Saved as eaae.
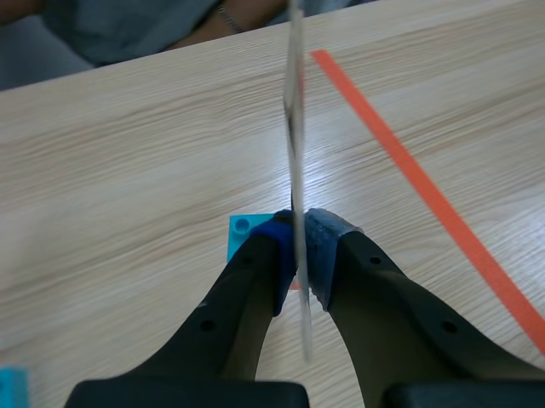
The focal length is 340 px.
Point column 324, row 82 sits 36 centimeters from the camera.
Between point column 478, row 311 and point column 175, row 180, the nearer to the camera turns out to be point column 478, row 311.
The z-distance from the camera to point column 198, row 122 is 32 centimeters.
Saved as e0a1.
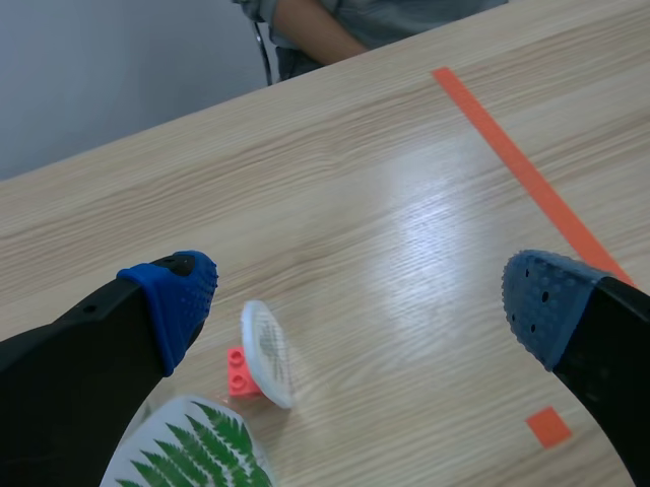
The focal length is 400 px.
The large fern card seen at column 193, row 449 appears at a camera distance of 25 centimeters.
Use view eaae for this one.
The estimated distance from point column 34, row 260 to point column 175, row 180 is 12 centimeters.
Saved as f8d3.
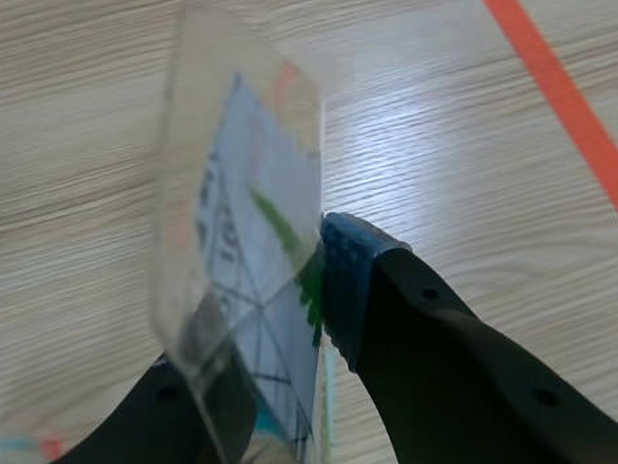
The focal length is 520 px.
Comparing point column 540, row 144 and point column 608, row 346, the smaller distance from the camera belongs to point column 608, row 346.
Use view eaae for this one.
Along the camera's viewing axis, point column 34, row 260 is 25 centimeters out.
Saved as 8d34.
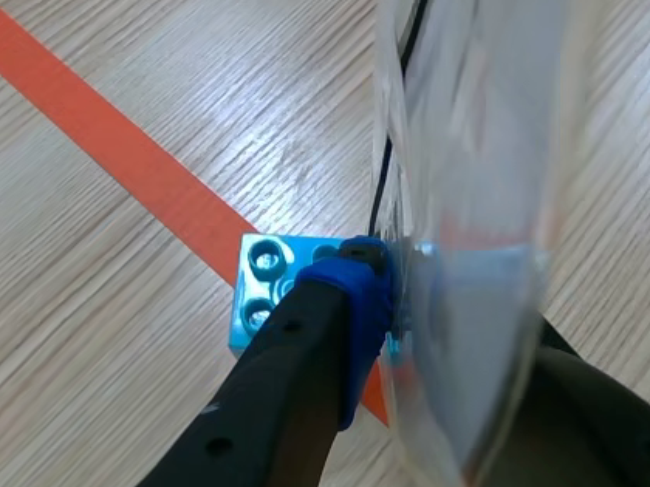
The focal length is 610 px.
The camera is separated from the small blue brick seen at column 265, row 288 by 18 centimeters.
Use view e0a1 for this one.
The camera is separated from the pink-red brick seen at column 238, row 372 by 27 centimeters.
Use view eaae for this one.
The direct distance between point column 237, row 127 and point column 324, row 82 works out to 11 centimeters.
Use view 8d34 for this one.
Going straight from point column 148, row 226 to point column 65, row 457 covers 8 centimeters.
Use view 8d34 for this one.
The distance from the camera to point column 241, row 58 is 24 centimeters.
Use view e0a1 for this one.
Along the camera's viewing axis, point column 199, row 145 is 40 centimeters out.
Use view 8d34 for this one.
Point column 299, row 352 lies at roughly 10 centimeters from the camera.
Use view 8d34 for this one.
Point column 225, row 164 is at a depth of 22 centimeters.
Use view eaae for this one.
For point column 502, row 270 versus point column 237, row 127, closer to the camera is point column 502, row 270.
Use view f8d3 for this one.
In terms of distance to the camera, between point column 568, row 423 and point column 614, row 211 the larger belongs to point column 614, row 211.
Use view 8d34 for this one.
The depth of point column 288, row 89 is 23 centimeters.
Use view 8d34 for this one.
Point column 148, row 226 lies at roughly 21 centimeters from the camera.
